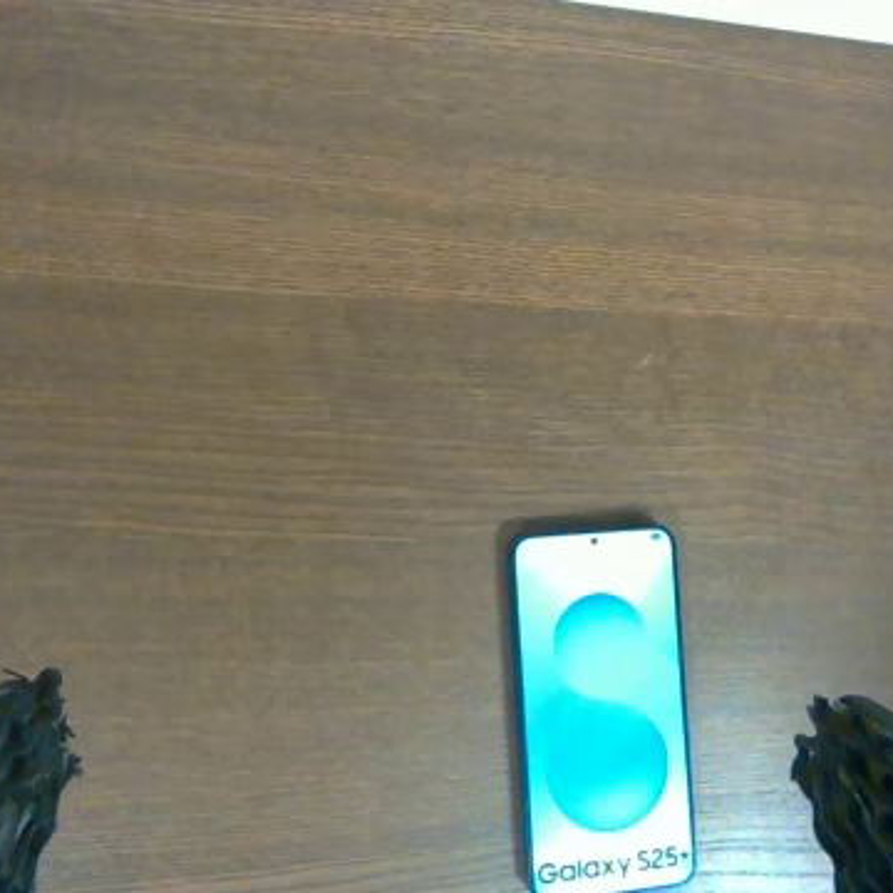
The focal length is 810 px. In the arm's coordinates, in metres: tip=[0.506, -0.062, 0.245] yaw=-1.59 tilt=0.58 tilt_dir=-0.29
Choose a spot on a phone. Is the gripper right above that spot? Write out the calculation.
Phone: at (601, 673)
Going straight down, the gripper lands at: (344, 588)
Gap right in the picture ≈ 0.112 m
Gap up in the picture ≈ -0.037 m
Picture right, in the arm's axes = (cos(yaw), sin(yaw)) = (cos(-1.59), sin(-1.59)) = (-0.019, -1.000)
Picture up, in the arm's axes = (-sin(yaw), cos(yaw)) = (1.000, -0.019)
Move = gap right * picture right + gap up * picture up = 0.112 * (-0.019, -1.000) + (-0.037) * (1.000, -0.019) = (-0.039, -0.111) m
Goal = tip + move = (0.506, -0.062) + (-0.039, -0.111) = (0.467, -0.173) m
Length of the move = sqrt((-0.039)^2 + (-0.111)^2) = 0.118 m
Lined up (within 0.02 m)? 0.118 >= 0.02, so no
